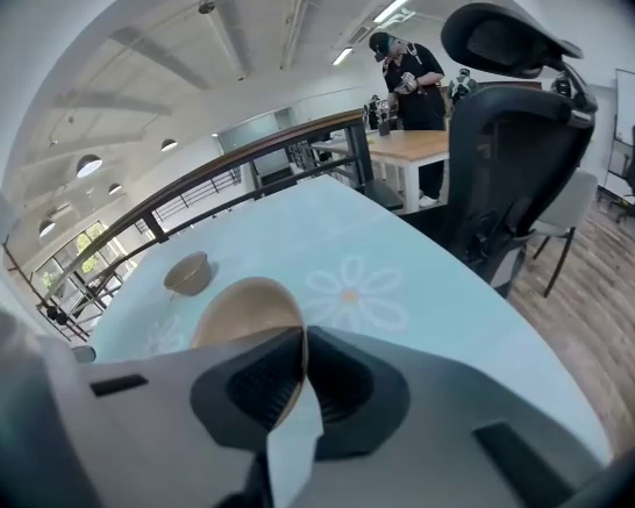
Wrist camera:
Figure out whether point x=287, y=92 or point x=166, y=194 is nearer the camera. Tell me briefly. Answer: Point x=166, y=194 is the nearer one.
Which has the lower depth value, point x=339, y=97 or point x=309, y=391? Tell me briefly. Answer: Point x=309, y=391.
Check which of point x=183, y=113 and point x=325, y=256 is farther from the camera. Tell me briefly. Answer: Point x=183, y=113 is deeper.
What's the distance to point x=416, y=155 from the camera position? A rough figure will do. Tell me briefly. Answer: That's 30in.
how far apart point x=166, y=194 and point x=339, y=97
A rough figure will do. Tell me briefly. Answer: roughly 257in
